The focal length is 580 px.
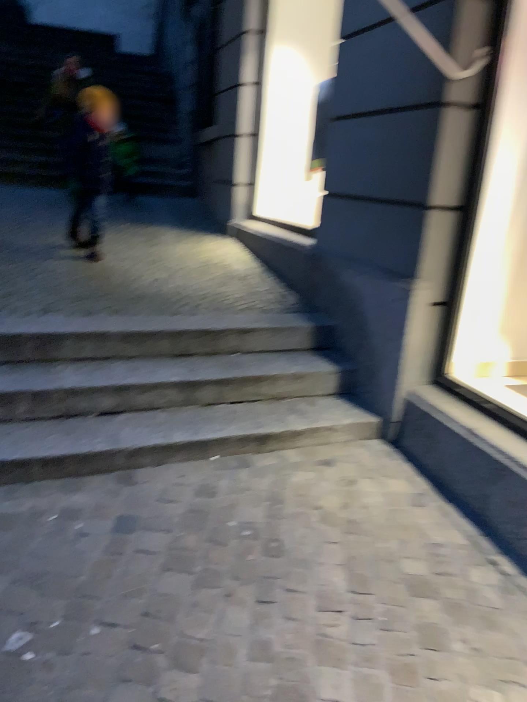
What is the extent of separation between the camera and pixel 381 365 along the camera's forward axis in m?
2.81

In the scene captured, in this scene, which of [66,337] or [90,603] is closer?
[90,603]

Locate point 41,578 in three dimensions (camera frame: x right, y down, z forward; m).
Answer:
(-0.66, 0.70, 1.74)

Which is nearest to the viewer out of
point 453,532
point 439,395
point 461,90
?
point 453,532

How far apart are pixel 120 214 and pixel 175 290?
735 millimetres

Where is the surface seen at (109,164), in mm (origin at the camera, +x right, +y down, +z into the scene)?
(-1013, -1187, 3881)

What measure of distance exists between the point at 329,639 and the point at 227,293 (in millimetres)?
2491

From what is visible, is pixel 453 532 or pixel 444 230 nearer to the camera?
pixel 453 532

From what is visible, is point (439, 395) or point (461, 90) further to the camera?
point (439, 395)

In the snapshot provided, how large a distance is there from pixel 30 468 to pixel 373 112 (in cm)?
212

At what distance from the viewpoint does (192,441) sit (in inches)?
99.6

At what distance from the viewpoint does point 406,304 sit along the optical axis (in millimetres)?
2697

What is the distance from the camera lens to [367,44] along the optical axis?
2.88 m

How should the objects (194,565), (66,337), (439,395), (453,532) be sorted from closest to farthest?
(194,565) < (453,532) < (439,395) < (66,337)

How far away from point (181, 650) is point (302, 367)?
1553 mm

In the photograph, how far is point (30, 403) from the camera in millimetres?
2482

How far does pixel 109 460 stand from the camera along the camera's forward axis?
2.36 metres

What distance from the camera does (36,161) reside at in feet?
13.3

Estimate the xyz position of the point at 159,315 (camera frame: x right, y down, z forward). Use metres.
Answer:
(-0.53, -0.14, 3.00)

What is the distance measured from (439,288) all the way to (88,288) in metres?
2.10

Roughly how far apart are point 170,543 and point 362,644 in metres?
0.71

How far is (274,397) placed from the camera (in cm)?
287

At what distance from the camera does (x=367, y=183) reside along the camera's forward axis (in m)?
2.73
